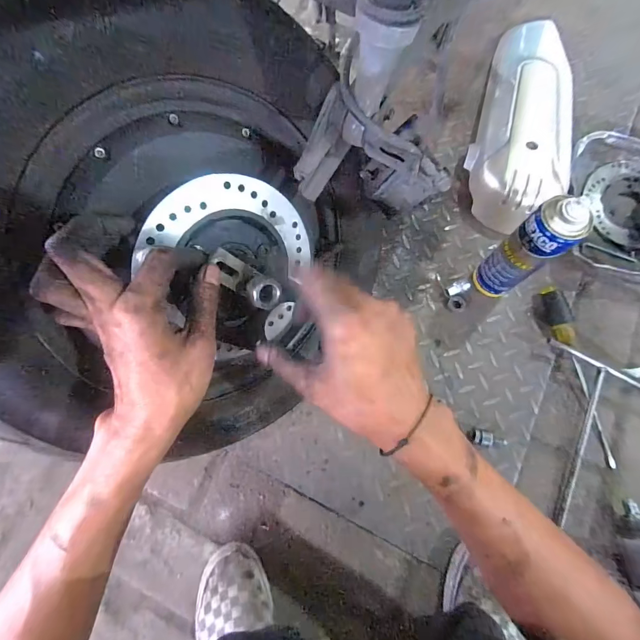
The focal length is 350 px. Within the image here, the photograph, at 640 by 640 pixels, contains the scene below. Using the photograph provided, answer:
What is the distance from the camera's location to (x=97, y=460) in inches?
9.66

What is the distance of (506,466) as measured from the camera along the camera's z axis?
521mm

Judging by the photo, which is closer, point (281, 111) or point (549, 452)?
point (281, 111)

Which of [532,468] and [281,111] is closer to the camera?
[281,111]

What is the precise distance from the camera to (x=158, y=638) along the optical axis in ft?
1.51

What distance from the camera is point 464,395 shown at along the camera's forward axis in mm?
561

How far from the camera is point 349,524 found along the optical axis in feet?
1.67

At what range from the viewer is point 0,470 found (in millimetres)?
519

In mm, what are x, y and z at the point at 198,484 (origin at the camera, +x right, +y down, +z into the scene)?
(-180, 244, 520)

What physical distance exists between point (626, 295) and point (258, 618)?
2.467ft

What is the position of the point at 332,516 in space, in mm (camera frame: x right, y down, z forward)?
(18, 286, 510)

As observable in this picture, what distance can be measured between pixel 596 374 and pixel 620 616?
41.1 cm

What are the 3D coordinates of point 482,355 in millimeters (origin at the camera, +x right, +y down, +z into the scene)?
(268, 59, 578)

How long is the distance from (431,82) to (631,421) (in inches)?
27.04

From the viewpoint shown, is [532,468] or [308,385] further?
[532,468]

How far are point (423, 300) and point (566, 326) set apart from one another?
0.748 feet

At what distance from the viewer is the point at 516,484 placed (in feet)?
1.71

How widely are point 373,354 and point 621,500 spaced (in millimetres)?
543

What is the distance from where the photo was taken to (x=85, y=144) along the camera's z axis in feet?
0.91

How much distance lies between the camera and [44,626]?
0.22 meters

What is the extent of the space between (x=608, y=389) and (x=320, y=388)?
551mm

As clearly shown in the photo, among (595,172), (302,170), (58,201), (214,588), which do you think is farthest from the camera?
(595,172)

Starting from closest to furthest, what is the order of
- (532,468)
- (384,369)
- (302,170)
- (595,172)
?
1. (384,369)
2. (302,170)
3. (532,468)
4. (595,172)
